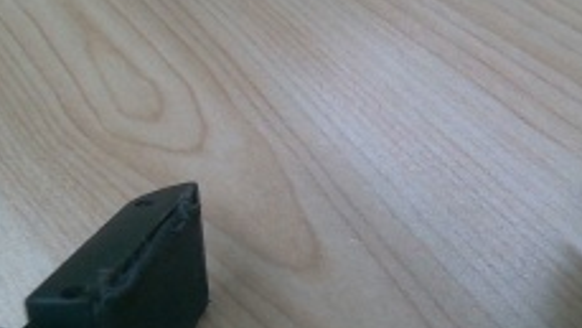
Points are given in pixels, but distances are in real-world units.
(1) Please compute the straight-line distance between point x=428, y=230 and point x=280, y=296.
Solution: It comes to 3 centimetres.
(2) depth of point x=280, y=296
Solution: Roughly 10 centimetres.
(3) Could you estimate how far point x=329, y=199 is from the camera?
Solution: 11 centimetres or so.
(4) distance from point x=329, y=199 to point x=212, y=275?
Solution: About 3 centimetres.
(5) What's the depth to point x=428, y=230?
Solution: That's 10 centimetres.
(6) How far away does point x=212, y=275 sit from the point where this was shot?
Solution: I'd estimate 11 centimetres.
